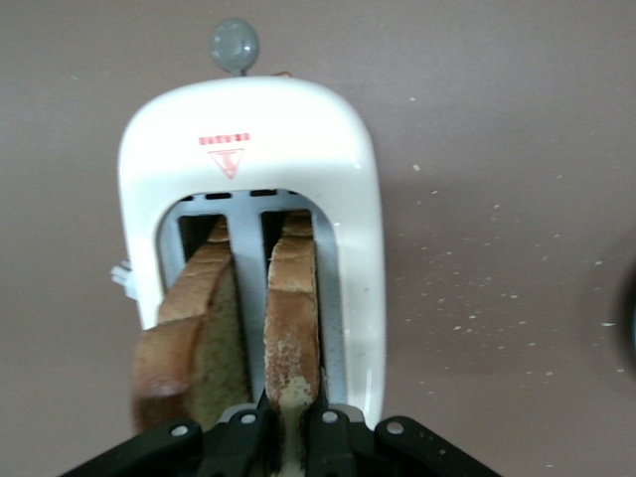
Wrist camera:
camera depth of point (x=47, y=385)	419 mm
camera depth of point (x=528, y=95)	303 mm
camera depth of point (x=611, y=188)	316 mm
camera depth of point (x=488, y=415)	381 mm
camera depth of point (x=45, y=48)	325 mm
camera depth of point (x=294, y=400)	125 mm
